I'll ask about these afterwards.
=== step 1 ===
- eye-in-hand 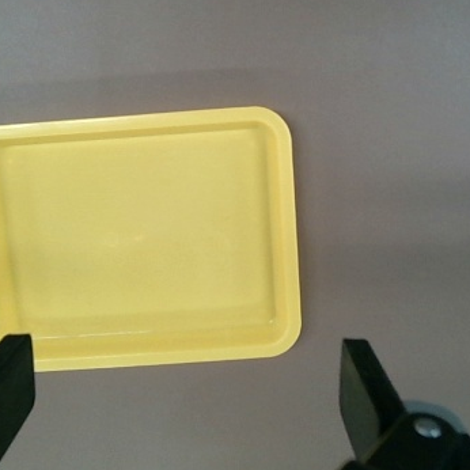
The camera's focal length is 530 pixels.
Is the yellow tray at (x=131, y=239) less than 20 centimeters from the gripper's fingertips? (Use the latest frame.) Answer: Nope.
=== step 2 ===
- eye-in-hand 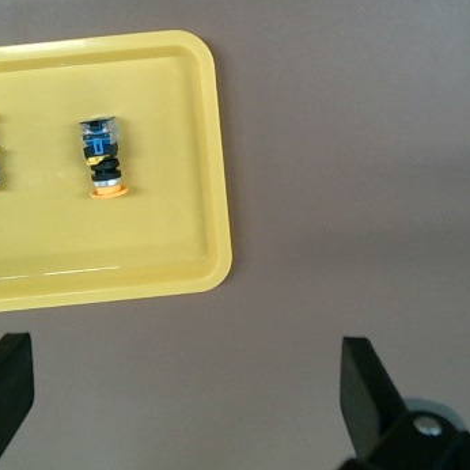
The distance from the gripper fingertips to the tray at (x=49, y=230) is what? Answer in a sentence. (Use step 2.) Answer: The fingertips are 42.9 centimeters from the tray at (x=49, y=230).
